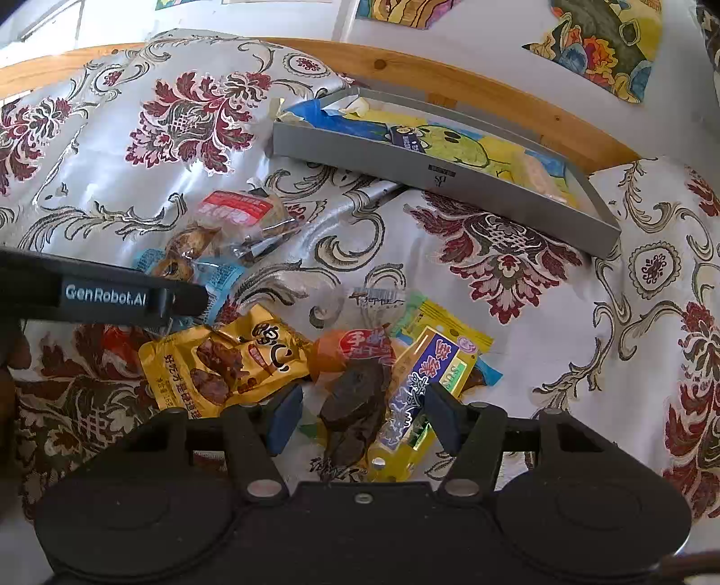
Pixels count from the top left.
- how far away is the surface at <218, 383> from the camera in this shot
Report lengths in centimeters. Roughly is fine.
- 17cm.
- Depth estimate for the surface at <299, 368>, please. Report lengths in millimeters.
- 193mm.
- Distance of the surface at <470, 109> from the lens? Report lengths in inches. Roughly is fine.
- 17in.
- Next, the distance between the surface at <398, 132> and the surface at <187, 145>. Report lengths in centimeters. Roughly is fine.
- 24cm.
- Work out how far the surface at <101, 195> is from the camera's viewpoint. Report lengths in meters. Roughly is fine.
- 0.21m.
